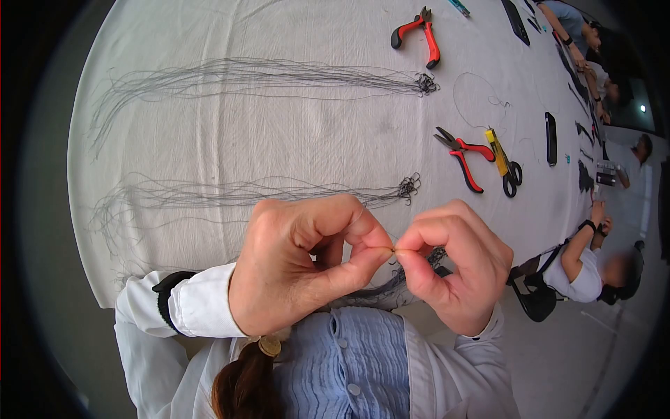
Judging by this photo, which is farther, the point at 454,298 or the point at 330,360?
the point at 330,360

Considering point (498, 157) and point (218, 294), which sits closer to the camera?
point (218, 294)

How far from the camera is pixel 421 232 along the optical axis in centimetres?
11.2

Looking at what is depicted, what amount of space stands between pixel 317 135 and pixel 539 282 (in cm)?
128.4

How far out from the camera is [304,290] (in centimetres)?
10.7

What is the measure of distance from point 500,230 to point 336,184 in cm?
32.0

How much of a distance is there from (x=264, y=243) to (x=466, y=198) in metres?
0.29

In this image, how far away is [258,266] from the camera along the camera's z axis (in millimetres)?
96

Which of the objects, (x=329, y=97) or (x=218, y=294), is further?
(x=329, y=97)

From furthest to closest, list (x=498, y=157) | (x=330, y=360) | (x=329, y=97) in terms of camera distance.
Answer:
1. (x=498, y=157)
2. (x=329, y=97)
3. (x=330, y=360)

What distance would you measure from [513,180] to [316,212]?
379mm

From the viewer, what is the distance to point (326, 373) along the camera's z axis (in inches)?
5.51

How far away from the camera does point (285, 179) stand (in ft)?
0.69

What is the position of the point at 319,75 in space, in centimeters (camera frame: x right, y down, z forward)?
(-3.2, -14.5, 19.4)

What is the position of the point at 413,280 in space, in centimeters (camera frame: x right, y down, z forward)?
(3.8, 4.1, 11.9)

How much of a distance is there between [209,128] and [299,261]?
0.583 feet

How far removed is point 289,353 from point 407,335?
126 millimetres

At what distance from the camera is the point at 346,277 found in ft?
0.37

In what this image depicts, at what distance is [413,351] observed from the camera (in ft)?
0.57

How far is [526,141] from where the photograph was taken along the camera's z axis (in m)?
0.31

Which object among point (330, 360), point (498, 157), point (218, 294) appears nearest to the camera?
point (218, 294)

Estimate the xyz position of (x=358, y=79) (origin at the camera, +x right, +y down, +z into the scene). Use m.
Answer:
(0.011, -0.146, 0.206)

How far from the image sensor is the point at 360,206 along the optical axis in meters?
0.11
